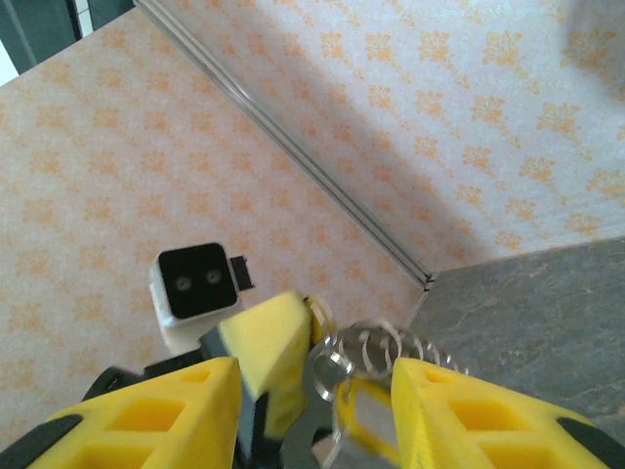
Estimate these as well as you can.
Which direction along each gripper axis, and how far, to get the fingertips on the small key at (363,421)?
1.8cm to the right / 5.5cm down / 2.9cm forward

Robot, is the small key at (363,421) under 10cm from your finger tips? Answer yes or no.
Yes

